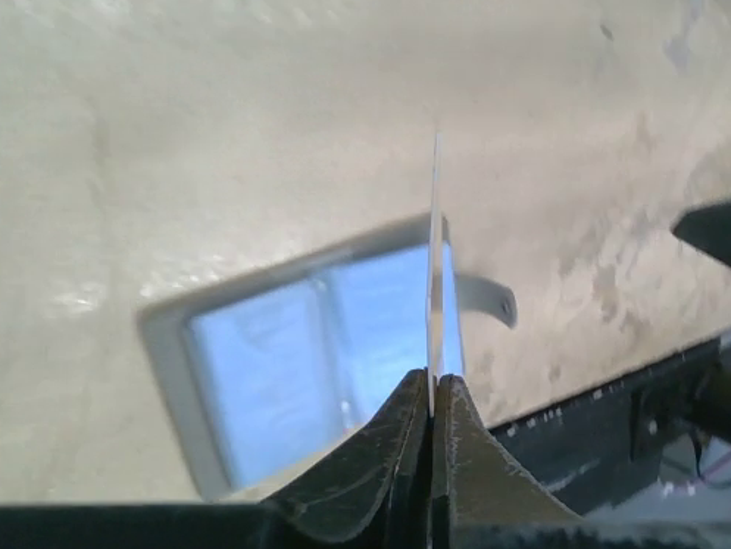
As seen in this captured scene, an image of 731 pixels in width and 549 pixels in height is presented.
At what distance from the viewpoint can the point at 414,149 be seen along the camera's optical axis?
327 mm

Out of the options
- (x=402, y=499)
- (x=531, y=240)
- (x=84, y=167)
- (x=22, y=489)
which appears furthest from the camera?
(x=531, y=240)

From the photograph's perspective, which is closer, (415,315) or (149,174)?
(149,174)

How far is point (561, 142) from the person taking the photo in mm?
377

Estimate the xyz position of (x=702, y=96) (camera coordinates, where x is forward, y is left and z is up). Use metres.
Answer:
(0.436, -0.249, 0.133)

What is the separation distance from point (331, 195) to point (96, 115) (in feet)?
0.340

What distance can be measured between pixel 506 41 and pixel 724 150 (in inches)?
9.90

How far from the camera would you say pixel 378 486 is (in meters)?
0.082

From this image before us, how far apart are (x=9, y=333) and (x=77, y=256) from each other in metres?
0.037

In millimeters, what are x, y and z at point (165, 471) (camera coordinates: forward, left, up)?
(311, 91, -92)

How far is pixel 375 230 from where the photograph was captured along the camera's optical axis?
0.329 m

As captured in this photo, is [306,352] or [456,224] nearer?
[306,352]

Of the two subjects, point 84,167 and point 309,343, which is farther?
point 309,343

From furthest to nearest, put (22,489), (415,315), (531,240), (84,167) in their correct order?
(531,240) → (415,315) → (22,489) → (84,167)

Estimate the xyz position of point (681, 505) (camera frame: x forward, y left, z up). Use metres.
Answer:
(0.594, -0.320, -0.235)

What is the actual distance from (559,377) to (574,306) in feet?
0.180

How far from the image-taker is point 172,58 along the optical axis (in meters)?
0.261

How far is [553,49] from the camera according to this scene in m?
0.354

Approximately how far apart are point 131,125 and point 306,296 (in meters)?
0.104

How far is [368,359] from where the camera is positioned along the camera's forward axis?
339 mm

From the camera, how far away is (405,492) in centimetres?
8.2

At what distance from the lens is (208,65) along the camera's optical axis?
269 mm

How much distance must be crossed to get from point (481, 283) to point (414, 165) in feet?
0.293
